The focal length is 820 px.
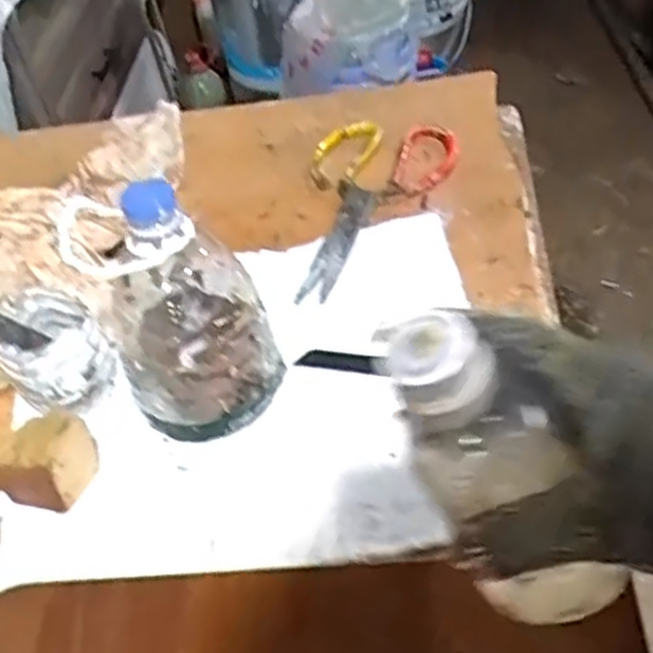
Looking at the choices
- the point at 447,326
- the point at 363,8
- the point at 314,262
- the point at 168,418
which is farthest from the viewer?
the point at 363,8

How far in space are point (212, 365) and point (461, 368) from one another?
0.277 metres

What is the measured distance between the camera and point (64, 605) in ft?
1.473

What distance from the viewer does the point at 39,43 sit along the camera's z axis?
128.6cm

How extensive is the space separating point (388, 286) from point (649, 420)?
36.0 centimetres

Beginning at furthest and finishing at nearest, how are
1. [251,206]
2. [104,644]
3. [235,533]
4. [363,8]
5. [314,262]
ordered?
[363,8], [251,206], [314,262], [235,533], [104,644]

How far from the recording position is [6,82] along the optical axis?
1169 mm

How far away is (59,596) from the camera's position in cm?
45.4

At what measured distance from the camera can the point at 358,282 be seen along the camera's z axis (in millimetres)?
617

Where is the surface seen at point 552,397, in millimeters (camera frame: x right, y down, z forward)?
(75, 23, 270)

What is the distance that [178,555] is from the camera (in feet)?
1.584

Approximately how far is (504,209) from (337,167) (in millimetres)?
153

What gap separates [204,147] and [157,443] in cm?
33.1

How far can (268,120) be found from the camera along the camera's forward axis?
792mm

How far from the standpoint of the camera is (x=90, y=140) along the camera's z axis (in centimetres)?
81.9

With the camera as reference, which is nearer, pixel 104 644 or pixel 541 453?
pixel 541 453

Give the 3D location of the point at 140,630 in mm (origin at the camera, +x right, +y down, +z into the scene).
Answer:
(-95, 155, 426)

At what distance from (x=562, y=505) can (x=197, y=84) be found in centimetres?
181.5

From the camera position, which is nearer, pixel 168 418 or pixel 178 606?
pixel 178 606

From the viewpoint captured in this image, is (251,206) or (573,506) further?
(251,206)

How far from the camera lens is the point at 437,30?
6.210 feet

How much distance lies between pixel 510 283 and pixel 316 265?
148 millimetres

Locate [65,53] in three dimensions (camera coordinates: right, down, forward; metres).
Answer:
(-0.439, -0.459, 1.376)
